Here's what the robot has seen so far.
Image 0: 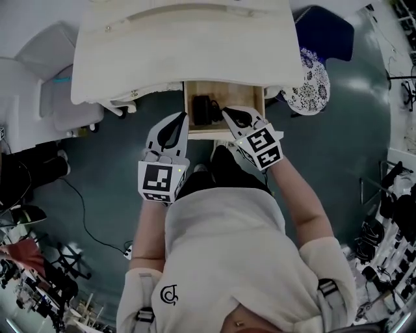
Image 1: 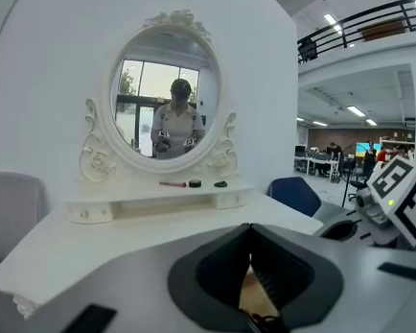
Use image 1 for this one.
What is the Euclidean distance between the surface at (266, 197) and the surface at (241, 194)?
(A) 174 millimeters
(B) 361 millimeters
(A) 174 millimeters
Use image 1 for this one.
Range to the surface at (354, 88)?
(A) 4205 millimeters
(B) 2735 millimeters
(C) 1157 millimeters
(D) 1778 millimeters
(D) 1778 millimeters
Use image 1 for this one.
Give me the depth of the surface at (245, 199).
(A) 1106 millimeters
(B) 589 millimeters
(B) 589 millimeters
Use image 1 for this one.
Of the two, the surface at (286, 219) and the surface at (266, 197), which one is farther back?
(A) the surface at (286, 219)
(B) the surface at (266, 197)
(B) the surface at (266, 197)
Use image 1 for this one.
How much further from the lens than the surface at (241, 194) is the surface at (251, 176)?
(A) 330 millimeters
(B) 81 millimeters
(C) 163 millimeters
(C) 163 millimeters
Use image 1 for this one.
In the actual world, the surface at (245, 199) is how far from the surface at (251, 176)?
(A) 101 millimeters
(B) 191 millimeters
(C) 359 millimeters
(B) 191 millimeters
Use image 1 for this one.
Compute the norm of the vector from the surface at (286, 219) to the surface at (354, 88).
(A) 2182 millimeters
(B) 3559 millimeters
(B) 3559 millimeters
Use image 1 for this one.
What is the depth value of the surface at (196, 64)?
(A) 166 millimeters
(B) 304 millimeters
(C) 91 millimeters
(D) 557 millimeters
(D) 557 millimeters
